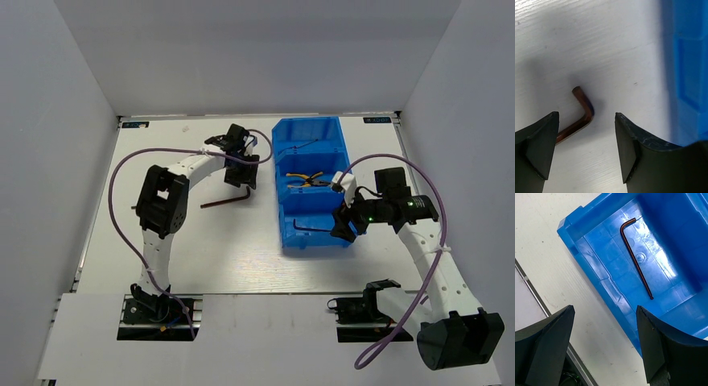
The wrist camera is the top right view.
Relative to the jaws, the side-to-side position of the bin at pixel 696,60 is 8.9 cm right.
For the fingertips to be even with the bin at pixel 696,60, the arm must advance 2.2 cm.
